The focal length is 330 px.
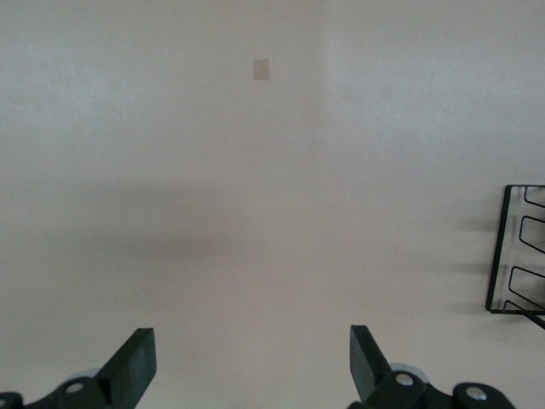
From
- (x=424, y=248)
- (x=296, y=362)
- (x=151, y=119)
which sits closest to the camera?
(x=151, y=119)

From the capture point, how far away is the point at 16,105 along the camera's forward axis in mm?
526

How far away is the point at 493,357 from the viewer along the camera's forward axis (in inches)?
23.55

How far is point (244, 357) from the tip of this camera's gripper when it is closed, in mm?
494

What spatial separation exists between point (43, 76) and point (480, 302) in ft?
2.69

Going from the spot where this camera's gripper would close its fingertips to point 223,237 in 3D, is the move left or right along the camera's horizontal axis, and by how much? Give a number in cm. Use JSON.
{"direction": "left", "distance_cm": 7.8}

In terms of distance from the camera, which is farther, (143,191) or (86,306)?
(86,306)

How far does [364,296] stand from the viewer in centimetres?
58.0

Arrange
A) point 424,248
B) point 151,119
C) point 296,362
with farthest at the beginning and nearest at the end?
point 296,362
point 424,248
point 151,119

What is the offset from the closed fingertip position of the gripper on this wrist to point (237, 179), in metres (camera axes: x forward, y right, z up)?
(0.378, -0.052, 0.110)

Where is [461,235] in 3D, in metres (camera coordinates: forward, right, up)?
(0.555, 0.314, -0.046)

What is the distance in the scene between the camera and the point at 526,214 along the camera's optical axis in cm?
54.5

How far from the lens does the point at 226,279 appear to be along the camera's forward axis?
0.58 meters

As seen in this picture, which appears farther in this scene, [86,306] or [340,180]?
[86,306]

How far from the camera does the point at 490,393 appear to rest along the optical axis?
93 millimetres

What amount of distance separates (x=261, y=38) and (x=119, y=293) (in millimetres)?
492

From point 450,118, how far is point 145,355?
0.54 meters

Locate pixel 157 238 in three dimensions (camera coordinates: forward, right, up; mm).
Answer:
(566, -201, -51)

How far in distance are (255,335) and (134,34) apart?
53.6cm

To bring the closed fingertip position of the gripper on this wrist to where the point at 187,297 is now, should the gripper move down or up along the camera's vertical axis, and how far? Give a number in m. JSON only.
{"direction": "down", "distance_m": 0.097}

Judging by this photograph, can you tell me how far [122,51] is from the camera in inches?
19.93

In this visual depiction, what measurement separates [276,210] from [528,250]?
0.43m

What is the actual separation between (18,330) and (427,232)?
75.8 centimetres

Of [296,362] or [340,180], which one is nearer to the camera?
[340,180]

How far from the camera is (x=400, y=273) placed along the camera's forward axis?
570mm

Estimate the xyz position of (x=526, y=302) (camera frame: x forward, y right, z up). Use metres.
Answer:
(0.574, 0.441, -0.166)

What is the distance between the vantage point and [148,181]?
54.6cm
